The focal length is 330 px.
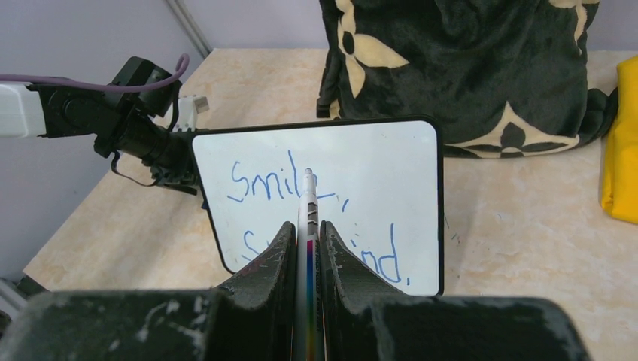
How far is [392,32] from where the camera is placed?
1.234ft

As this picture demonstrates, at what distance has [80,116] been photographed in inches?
14.79

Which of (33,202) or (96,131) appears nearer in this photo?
(96,131)

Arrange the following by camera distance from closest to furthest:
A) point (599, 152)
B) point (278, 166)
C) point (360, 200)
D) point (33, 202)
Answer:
point (360, 200) < point (278, 166) < point (599, 152) < point (33, 202)

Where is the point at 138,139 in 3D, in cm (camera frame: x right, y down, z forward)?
(-24.6, -5.9, 44.1)

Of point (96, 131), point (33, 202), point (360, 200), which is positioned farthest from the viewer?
point (33, 202)

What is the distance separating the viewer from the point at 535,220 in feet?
1.339

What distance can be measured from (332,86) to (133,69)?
0.292m

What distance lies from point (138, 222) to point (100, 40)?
443mm

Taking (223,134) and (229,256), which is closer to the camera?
(223,134)

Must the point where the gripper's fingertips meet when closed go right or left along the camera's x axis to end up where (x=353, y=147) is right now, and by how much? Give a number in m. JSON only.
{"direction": "right", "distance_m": 0.039}

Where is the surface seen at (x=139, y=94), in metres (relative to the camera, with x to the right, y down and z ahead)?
(-0.234, -0.115, 0.420)

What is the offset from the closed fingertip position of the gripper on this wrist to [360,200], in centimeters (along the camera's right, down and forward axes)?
(4.8, -0.1, 20.2)

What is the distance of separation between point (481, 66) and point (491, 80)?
2.3 centimetres

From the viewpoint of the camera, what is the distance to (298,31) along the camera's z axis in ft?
2.541

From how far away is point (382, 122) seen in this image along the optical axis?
310 mm

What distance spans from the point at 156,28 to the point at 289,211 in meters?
0.729

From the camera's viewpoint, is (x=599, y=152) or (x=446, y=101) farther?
(x=599, y=152)

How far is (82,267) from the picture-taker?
597 millimetres

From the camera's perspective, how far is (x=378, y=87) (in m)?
0.446

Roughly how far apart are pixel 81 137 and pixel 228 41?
0.443 meters

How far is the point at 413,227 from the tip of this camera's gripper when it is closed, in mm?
218

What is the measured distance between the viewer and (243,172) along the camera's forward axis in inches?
15.53

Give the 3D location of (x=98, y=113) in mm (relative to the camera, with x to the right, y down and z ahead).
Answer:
(-266, -83, 388)

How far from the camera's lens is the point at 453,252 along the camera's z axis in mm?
417

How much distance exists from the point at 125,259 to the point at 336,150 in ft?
1.532

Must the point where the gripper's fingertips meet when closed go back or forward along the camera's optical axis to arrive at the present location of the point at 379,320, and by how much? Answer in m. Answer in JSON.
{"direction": "back", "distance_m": 0.117}
